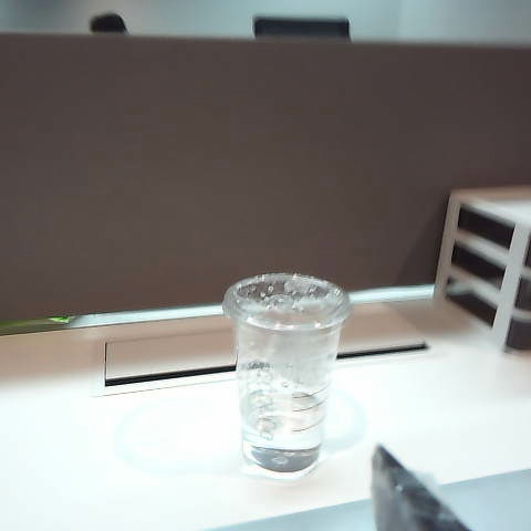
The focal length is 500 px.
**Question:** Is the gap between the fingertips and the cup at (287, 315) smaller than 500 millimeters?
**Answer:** yes

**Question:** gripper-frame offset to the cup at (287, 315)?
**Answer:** right 54 millimeters, down 126 millimeters and forward 233 millimeters

